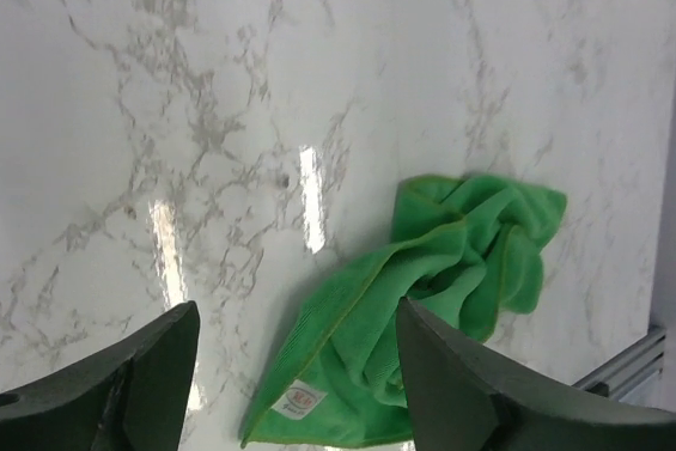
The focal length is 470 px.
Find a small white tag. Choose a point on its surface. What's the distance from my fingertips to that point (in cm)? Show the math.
Where the fingertips would meet: pixel (294, 313), depth ~ 14.9 cm
Small white tag: pixel (299, 398), depth ~ 30.7 cm
Ahead = object depth - fingertip depth = 30.7 - 14.9 = 15.8 cm
Right of the fingertips ~ 0.2 cm
Down from the fingertips ~ 7.6 cm
Distance = sqrt(ahead**2 + right**2 + down**2) = sqrt(15.8**2 + 0.2**2 + 7.6**2) = 17.5 cm
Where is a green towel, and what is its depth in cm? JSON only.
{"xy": [469, 237], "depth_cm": 38.0}
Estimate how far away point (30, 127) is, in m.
0.220
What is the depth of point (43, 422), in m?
0.061
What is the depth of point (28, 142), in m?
0.220
